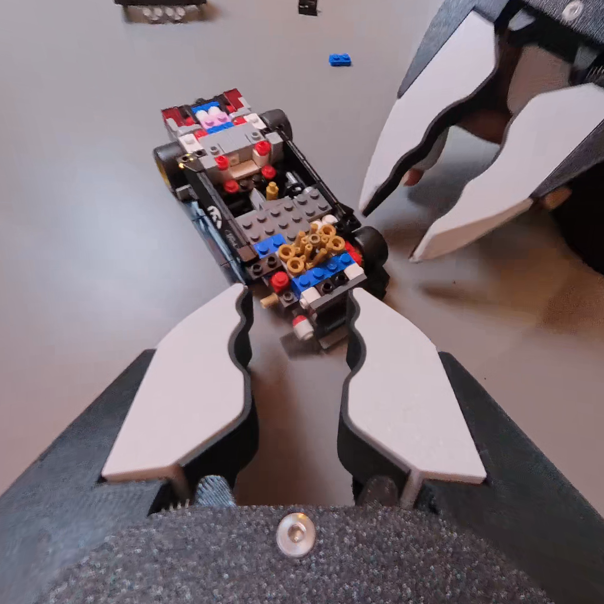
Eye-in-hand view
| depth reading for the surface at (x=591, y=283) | 20 centimeters |
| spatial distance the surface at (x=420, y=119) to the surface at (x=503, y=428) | 14 centimeters |
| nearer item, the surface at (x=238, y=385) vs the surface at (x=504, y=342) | the surface at (x=238, y=385) |
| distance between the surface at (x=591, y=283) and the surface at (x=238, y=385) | 24 centimeters |
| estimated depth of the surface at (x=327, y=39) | 27 centimeters |
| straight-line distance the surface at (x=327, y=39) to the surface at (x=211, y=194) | 20 centimeters |
